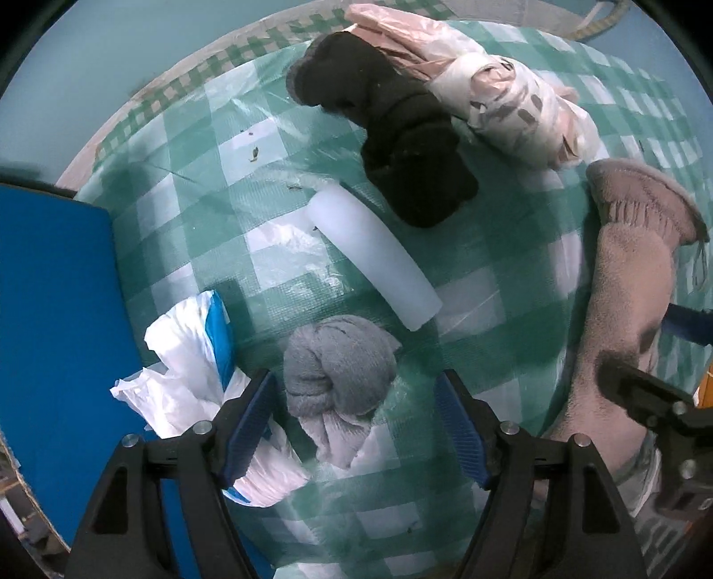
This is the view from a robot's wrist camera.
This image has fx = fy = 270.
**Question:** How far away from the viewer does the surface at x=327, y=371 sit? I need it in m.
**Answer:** Around 0.091 meters

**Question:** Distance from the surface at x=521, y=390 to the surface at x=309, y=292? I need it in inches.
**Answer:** Around 4.7 inches

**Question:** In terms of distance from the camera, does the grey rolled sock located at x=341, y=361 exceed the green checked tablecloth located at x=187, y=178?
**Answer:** No

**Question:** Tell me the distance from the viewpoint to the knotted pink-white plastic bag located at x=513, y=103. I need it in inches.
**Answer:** Around 2.7 inches

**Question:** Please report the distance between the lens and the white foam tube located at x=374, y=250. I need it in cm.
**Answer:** Around 10.8 centimeters

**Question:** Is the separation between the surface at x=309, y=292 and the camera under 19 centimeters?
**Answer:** Yes

